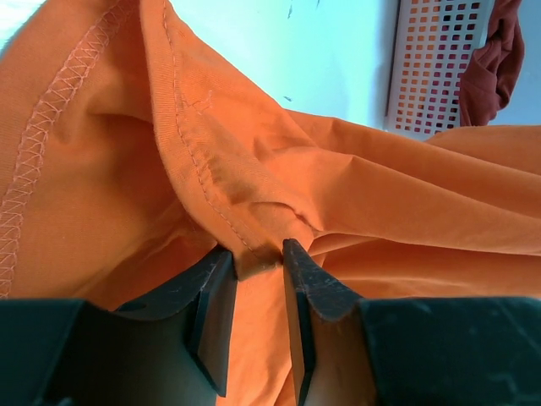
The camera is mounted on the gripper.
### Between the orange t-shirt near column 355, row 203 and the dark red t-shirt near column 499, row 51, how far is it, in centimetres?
31.3 centimetres.

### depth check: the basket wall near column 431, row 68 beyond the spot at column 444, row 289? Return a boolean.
True

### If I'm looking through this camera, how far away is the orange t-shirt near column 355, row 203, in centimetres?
20.1 centimetres.

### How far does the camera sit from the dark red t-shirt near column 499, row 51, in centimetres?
36.6 centimetres.

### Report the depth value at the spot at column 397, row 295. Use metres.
0.236 metres.

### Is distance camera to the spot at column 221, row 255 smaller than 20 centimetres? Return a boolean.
True

